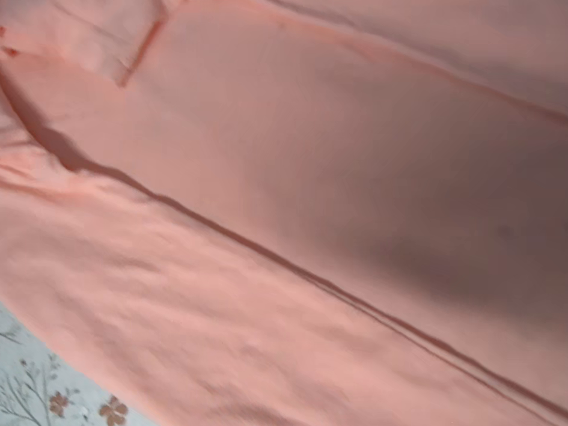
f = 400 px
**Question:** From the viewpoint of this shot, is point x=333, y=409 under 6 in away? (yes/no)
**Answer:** No.

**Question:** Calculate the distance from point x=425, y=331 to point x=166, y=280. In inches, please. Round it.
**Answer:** 5 in.

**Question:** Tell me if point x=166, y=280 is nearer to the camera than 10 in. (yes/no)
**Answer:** Yes.

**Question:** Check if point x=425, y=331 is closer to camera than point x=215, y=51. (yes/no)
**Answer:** Yes.

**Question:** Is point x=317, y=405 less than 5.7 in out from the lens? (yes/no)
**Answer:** No.

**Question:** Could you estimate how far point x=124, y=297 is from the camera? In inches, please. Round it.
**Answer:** 8 in.

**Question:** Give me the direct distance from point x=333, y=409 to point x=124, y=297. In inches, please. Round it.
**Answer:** 5 in.

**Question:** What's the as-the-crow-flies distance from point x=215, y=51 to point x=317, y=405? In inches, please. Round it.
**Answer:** 7 in.

